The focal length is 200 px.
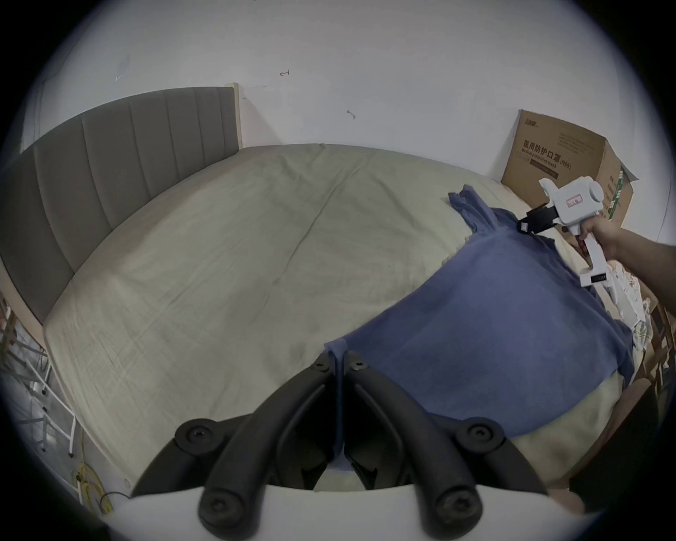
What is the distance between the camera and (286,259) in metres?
0.23

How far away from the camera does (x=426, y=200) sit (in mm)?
399

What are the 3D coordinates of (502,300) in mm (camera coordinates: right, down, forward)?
(209, 37, 198)

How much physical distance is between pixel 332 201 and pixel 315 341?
0.865ft

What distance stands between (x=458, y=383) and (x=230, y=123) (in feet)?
3.78

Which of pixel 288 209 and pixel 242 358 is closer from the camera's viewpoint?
pixel 242 358

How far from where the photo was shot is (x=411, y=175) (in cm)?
53.7

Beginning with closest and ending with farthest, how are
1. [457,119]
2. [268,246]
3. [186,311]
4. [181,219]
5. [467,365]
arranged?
[467,365], [186,311], [268,246], [181,219], [457,119]

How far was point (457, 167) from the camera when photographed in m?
0.83

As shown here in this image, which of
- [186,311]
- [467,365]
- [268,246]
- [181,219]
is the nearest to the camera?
[467,365]

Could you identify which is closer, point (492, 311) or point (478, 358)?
point (478, 358)

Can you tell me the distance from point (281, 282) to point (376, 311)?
4.07 inches

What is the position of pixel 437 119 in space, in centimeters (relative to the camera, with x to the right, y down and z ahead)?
(48.4, -74.5, 71.9)

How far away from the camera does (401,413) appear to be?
54 mm

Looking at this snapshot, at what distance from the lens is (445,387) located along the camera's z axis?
0.13 m

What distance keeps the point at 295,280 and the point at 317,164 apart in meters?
0.47

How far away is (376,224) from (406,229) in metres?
0.05

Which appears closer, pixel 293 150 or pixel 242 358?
pixel 242 358

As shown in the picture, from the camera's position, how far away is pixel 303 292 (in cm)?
20.0

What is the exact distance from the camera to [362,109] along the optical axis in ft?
2.44

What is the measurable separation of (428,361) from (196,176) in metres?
0.77

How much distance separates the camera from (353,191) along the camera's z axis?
39.6cm

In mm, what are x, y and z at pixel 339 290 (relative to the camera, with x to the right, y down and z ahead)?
(2, 19, 204)
